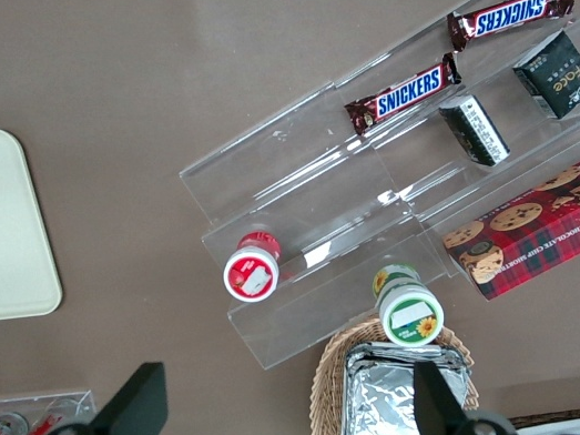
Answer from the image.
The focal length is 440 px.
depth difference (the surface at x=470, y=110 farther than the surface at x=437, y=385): 29.4 cm.
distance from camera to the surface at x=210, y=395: 66.3 cm.
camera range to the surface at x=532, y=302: 59.8 cm.
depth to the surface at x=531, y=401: 63.9 cm.
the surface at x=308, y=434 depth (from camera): 67.0 cm.
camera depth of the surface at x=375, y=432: 57.3 cm.
